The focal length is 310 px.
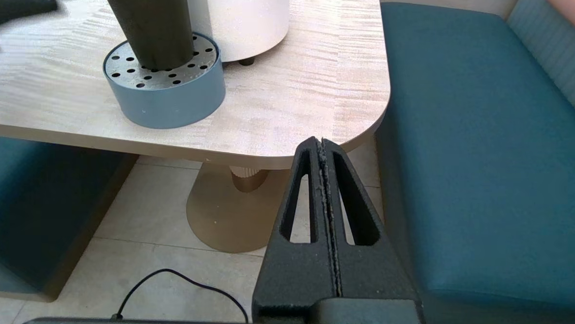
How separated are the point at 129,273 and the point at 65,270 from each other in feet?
0.57

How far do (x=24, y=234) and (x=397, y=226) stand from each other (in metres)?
0.89

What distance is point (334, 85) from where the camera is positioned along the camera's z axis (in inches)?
15.33

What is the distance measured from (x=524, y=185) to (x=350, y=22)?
0.53 m

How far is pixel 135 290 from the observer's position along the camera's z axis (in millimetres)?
927

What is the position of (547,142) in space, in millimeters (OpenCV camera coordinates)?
(646, -47, 762)

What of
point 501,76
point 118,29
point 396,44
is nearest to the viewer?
point 118,29

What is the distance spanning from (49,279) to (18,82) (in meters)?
0.71

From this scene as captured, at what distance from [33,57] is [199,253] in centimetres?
73.6

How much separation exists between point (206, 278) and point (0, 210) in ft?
1.74

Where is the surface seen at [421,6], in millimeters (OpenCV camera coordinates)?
(546, -636, 1261)

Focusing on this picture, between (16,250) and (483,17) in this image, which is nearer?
(16,250)

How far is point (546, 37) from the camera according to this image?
1.01 metres

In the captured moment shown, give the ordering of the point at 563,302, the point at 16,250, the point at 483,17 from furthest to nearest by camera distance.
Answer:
the point at 483,17, the point at 16,250, the point at 563,302

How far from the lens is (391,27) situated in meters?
1.13

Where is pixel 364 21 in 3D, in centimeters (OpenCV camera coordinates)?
(12.5, -23.0, 50.7)

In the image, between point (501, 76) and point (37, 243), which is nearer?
point (37, 243)

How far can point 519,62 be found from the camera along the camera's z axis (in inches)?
39.43

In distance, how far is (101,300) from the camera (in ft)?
2.98

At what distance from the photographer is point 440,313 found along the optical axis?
594mm

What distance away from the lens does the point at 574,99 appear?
89.9cm

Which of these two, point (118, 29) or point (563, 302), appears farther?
point (563, 302)

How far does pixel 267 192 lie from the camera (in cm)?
116.0
